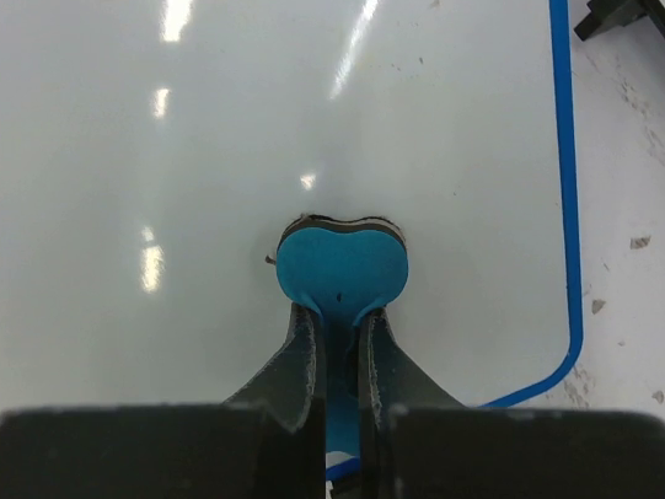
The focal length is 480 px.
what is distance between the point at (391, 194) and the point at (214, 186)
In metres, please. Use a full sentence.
The point at (391, 194) and the point at (214, 186) sit about 0.053 m from each other.
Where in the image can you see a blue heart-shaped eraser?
(338, 267)
